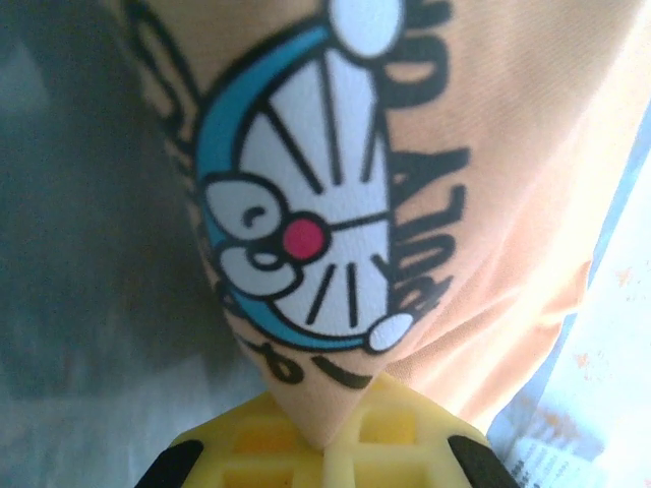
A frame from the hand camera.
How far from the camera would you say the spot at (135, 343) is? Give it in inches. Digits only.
3.1
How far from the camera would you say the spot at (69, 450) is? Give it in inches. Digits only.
3.1
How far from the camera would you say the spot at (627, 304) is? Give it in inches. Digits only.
17.3
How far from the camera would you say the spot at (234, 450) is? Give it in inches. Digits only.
2.4
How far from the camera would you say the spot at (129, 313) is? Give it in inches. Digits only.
2.9
